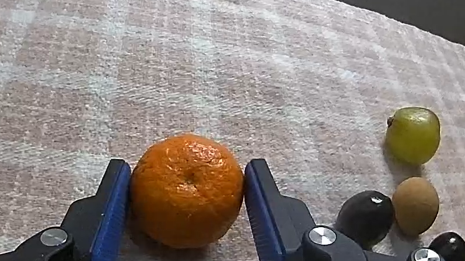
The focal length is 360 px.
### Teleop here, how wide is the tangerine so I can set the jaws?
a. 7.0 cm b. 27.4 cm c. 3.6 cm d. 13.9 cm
c

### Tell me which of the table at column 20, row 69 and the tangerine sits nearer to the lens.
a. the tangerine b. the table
a

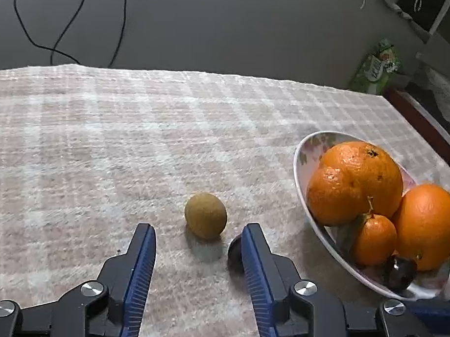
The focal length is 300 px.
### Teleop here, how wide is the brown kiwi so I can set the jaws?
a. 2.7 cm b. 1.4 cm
a

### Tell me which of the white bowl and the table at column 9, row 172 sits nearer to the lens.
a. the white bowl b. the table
b

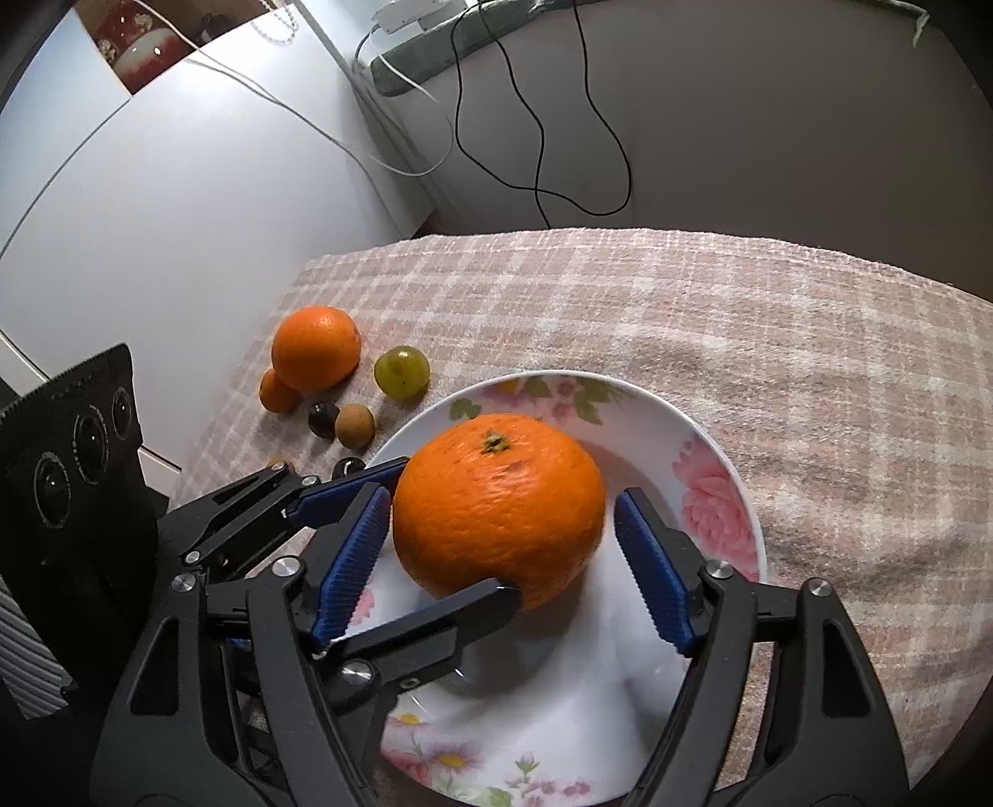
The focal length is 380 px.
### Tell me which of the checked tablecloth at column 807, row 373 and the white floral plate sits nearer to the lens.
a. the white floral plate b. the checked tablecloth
a

